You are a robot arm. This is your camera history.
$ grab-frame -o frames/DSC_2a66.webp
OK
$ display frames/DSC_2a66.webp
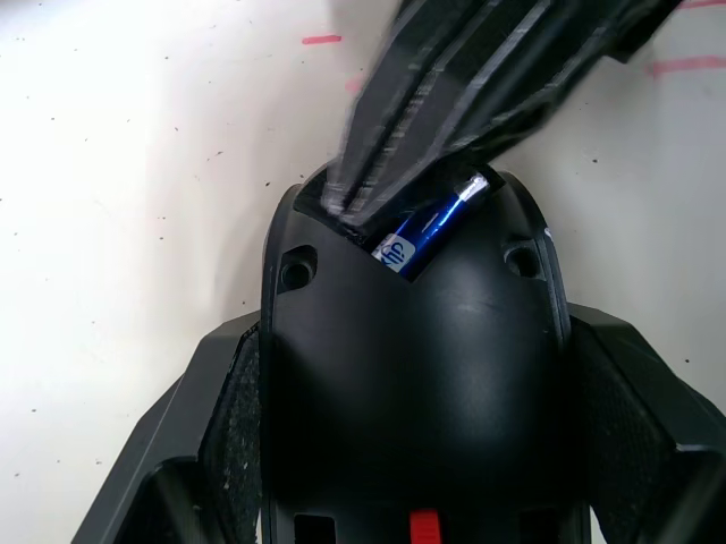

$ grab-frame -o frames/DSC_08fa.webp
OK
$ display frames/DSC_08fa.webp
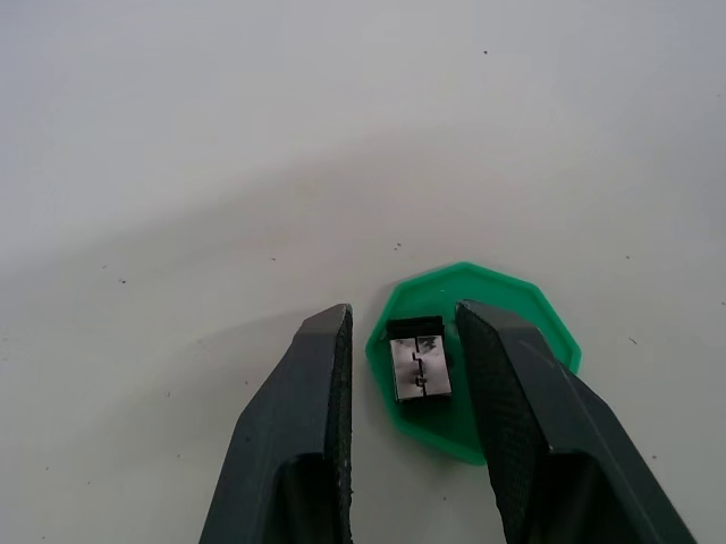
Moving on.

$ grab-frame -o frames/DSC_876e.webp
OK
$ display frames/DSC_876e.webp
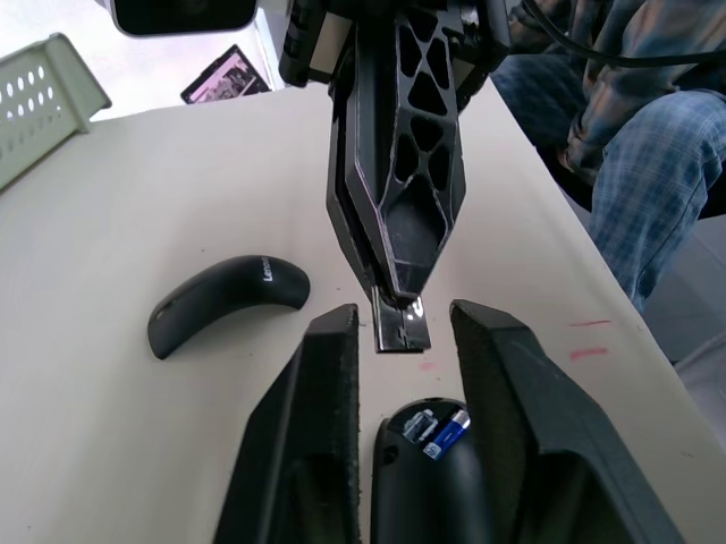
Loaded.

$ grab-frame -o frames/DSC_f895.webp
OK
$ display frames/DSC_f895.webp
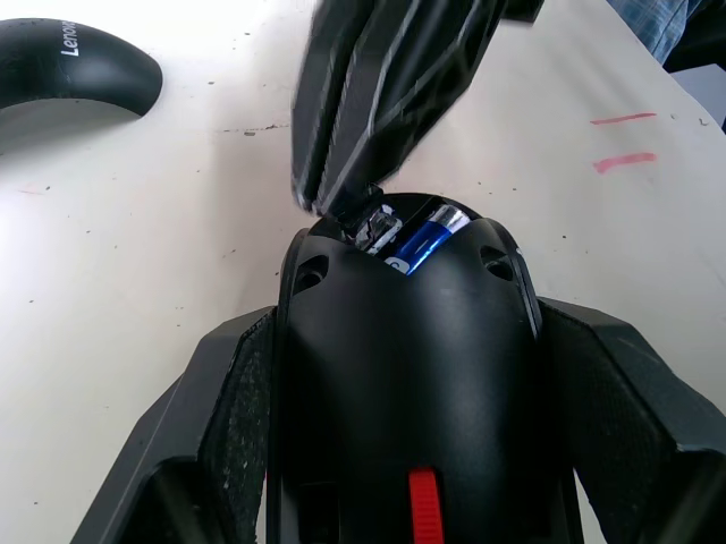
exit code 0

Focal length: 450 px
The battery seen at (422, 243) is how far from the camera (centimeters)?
9.3cm
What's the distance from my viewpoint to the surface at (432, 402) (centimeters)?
7.7cm
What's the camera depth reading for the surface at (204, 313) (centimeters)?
12.0cm
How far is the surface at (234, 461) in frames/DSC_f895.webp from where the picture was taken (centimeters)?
6.2cm
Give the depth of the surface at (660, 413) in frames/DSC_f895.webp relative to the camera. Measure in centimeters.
5.6cm
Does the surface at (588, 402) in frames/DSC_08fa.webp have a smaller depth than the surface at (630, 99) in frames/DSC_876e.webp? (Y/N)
Y
